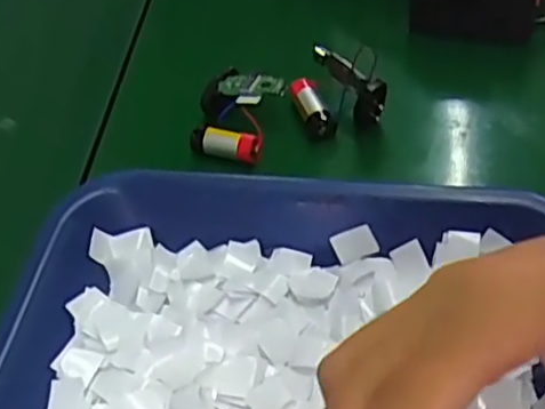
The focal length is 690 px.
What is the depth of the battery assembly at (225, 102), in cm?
38.4
